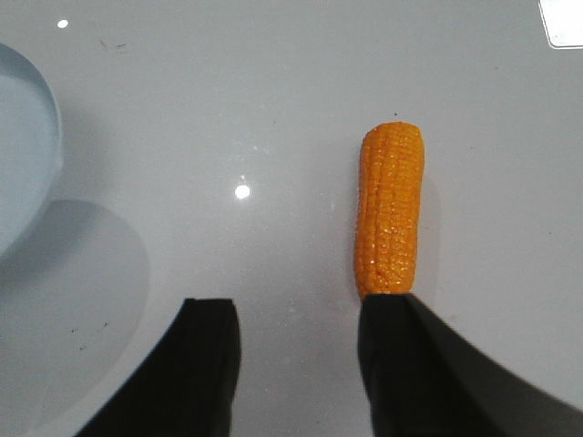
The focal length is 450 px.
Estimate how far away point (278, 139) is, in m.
0.368
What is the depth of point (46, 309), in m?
0.320
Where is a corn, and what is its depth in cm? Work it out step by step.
Location: (392, 154)
Edges: (358, 208), (418, 212)
Size in the image = √((418 - 358)² + (212 - 208)²) = 60 px
Actual size ≈ 3.7 cm
Depth = focal length · actual size / size in the image = 450 · 3.7 / 60 = 27.8 cm
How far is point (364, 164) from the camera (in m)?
0.303
